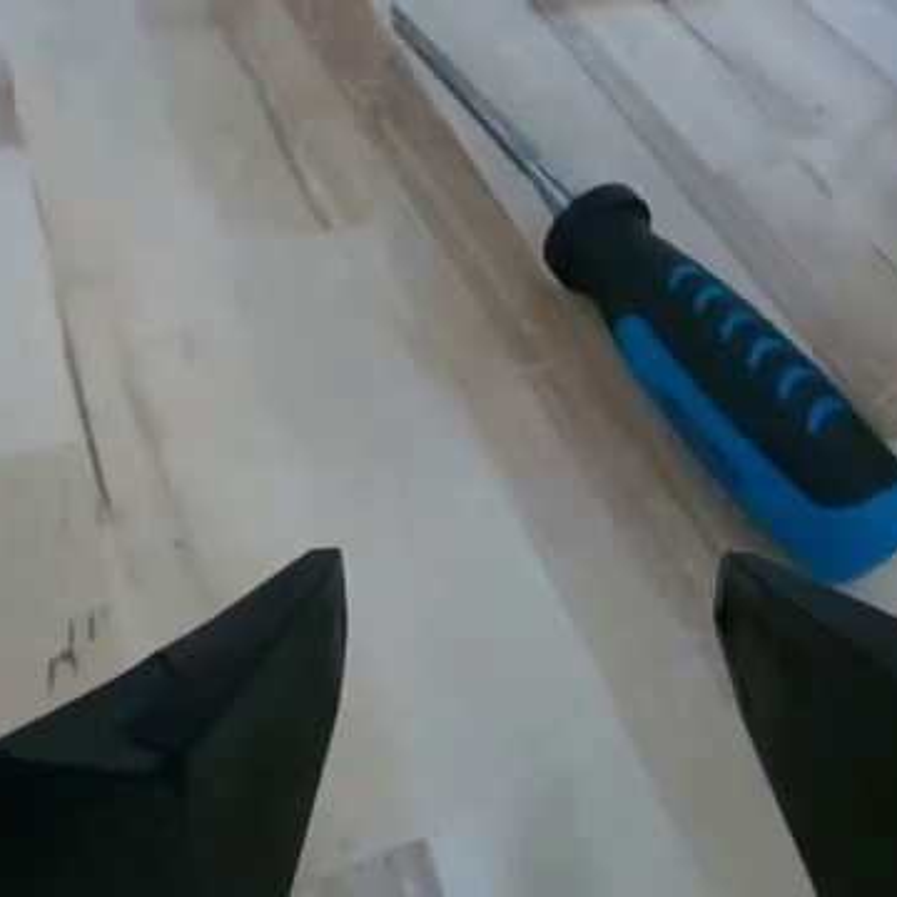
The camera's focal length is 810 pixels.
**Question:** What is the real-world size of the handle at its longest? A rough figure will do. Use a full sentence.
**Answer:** A ruler laid along the handle would read about 5 inches.

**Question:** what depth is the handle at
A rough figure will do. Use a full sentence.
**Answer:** The handle is at a depth of 7 inches.

